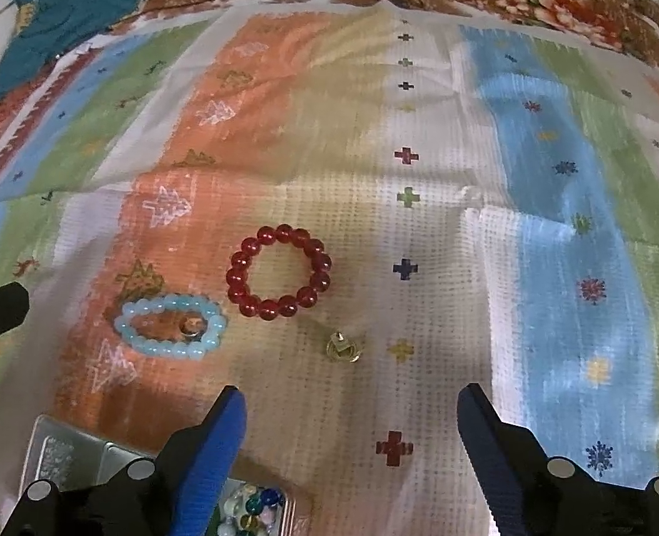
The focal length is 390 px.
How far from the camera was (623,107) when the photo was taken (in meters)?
0.364

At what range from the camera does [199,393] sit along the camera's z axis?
0.218 m

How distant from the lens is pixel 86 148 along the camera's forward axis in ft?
1.165

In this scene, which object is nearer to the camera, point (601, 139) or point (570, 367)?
point (570, 367)

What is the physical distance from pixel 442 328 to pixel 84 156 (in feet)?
1.296

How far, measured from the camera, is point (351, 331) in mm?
231

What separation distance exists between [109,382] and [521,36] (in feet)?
2.144

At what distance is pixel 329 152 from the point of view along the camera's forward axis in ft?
1.026

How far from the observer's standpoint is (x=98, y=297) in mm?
253

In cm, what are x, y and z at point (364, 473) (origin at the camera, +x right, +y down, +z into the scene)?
(1.8, 10.9, 18.4)

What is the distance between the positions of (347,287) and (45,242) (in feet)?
0.914

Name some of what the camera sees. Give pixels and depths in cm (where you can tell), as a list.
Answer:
- teal garment [71,9]
- striped cloth [578,203]: 26.2 cm
- small gold ring [341,349]
- red bead bracelet [279,270]
- pale blue bead bracelet [169,327]

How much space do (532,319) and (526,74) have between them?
334mm

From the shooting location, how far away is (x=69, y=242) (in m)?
0.282

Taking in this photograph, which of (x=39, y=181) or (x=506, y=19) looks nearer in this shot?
(x=39, y=181)

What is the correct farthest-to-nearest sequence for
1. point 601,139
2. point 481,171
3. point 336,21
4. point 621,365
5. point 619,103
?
point 336,21, point 619,103, point 601,139, point 481,171, point 621,365

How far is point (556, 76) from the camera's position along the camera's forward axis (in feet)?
1.279

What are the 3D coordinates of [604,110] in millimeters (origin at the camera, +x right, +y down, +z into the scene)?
(330, -203, 353)
